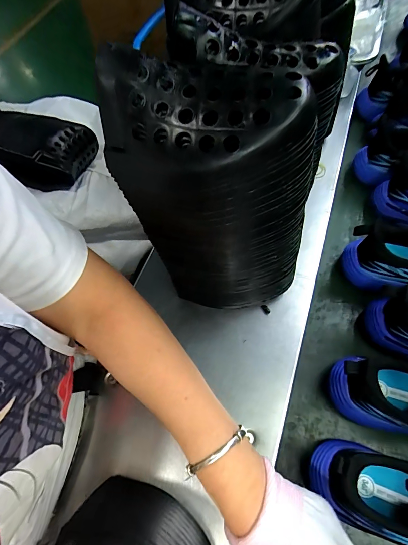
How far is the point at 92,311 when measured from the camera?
0.256m

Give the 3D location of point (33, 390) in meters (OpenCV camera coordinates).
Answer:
(-0.113, 0.078, 0.202)

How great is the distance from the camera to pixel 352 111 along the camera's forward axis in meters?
0.591

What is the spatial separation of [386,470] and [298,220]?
269 mm

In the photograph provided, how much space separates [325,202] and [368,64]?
11.58 inches

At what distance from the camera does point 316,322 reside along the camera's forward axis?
418mm

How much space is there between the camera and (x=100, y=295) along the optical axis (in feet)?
0.854

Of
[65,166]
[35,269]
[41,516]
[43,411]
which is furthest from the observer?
[65,166]

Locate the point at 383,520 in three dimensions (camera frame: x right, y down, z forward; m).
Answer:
(0.156, 0.216, 0.264)

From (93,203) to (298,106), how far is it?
386 mm

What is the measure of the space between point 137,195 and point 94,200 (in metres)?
0.284

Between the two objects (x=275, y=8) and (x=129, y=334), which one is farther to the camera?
(x=275, y=8)

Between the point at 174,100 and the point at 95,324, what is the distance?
0.185 metres

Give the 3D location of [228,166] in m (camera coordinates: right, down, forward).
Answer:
(0.017, -0.072, 0.206)

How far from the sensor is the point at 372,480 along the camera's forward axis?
1.003ft

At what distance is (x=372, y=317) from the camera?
1.259 ft

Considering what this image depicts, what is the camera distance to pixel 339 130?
615mm

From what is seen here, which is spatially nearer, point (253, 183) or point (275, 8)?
point (253, 183)

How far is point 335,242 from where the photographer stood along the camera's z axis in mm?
468

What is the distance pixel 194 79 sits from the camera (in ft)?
0.669

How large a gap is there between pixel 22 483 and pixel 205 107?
0.961ft

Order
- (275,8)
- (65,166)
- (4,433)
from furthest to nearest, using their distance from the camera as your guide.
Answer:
(65,166) > (275,8) > (4,433)
